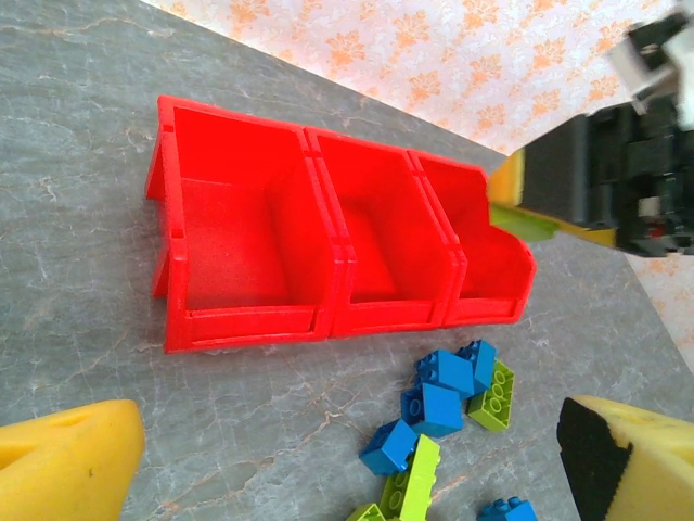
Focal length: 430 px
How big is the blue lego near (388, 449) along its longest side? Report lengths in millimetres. approximately 44 mm
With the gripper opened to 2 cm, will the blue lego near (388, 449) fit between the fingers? nope
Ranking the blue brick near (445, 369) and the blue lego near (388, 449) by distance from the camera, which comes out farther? the blue brick
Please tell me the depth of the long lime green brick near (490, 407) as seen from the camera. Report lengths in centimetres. approximately 38.2 cm
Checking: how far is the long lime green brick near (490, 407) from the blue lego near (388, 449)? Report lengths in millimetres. approximately 128 mm
